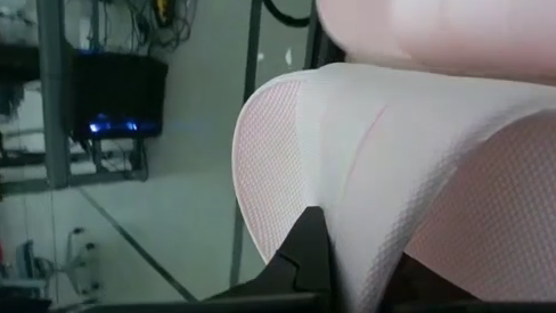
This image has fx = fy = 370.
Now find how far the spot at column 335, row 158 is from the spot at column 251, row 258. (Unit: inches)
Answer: 67.5 inches.
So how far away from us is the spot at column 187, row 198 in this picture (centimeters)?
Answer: 213.9 centimeters.
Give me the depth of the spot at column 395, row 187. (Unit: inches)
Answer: 2.8 inches.
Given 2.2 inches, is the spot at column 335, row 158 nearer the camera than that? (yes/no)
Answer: No.
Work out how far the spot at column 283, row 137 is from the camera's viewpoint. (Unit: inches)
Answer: 6.0 inches.
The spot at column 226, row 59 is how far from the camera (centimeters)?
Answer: 176.4 centimeters.
